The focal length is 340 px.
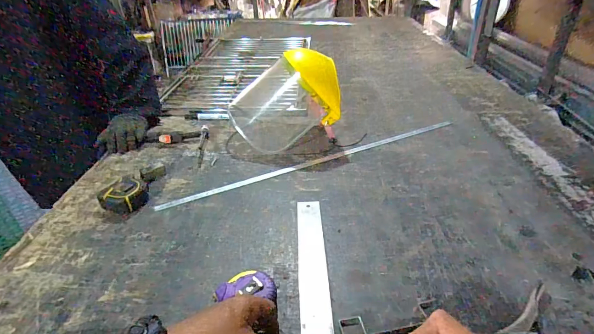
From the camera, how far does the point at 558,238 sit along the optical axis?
1.893 feet

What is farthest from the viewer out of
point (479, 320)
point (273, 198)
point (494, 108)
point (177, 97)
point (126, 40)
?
point (177, 97)

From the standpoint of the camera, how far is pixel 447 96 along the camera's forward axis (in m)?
1.10

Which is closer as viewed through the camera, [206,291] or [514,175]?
[206,291]

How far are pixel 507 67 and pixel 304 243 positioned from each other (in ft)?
5.39

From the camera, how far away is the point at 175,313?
0.47m

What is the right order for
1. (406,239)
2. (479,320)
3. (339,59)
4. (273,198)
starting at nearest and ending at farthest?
1. (479,320)
2. (406,239)
3. (273,198)
4. (339,59)

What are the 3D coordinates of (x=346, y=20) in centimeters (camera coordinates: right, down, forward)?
(32.4, -95.9, 220.9)

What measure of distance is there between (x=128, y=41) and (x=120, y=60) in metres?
0.08

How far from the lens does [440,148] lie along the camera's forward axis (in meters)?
0.83

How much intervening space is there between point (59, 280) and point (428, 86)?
1.14 meters

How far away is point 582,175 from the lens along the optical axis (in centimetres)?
71.9

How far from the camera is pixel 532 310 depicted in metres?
0.45

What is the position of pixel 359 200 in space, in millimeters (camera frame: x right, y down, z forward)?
(124, 67, 669)

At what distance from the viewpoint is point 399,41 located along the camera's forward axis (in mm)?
1754

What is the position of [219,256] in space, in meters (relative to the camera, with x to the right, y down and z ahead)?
(-0.128, 0.148, 0.556)

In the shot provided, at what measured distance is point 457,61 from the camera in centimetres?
140.4

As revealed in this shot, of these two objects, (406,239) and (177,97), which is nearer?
(406,239)

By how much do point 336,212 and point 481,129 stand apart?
1.761 feet

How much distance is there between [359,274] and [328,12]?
97.28 inches

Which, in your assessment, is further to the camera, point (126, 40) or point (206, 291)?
point (126, 40)

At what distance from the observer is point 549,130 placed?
0.90 m

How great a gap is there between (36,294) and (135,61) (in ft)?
2.10
